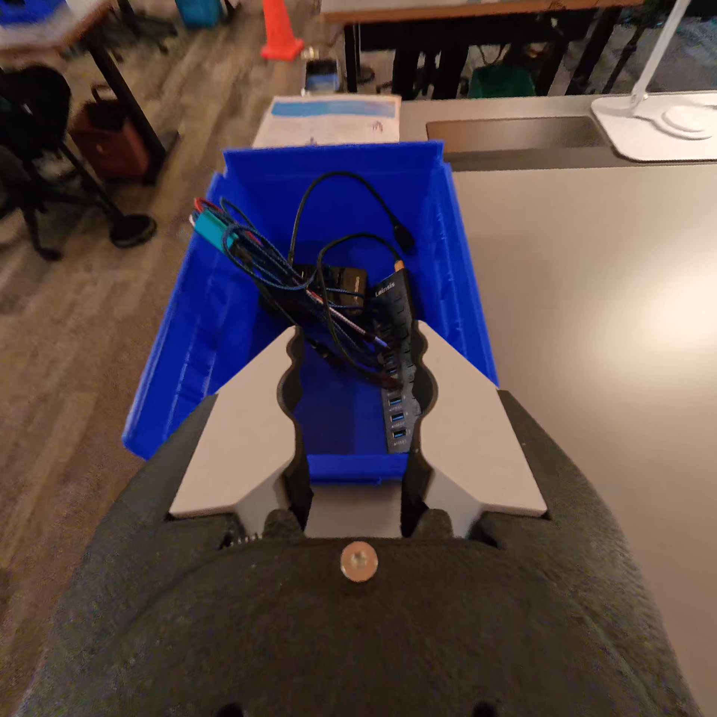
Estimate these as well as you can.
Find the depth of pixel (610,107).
Its depth is about 47.0 centimetres.

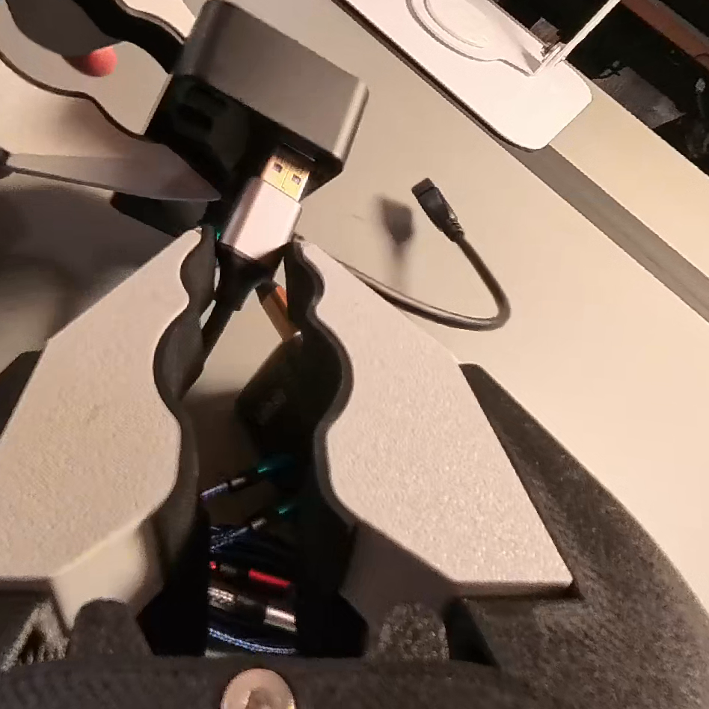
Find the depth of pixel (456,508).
Its depth is about 7.8 centimetres.

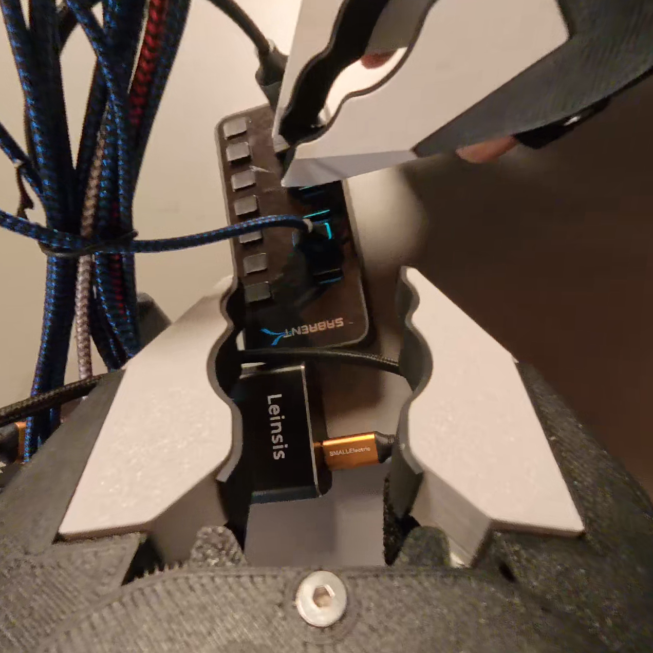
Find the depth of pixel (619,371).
Its depth is about 15.3 centimetres.

